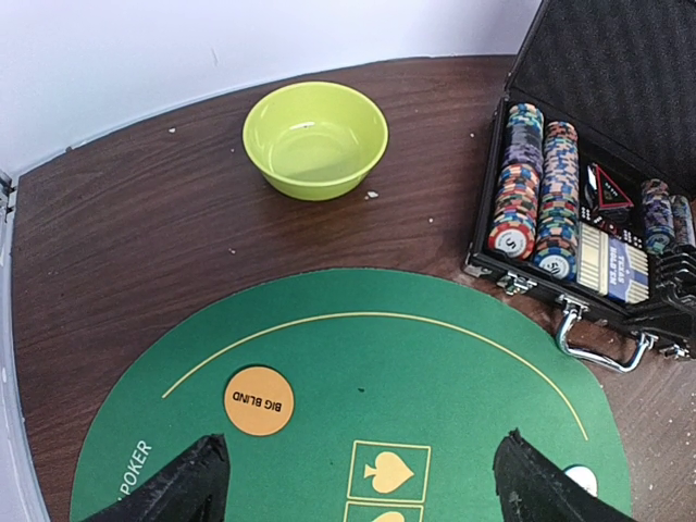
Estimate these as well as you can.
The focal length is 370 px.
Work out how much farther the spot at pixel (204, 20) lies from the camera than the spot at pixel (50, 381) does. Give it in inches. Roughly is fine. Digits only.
2
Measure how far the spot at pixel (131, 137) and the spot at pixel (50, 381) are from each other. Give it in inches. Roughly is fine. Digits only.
10
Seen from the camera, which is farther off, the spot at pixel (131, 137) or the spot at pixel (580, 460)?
spot at pixel (131, 137)
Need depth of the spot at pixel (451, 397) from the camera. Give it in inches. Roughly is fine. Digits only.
10
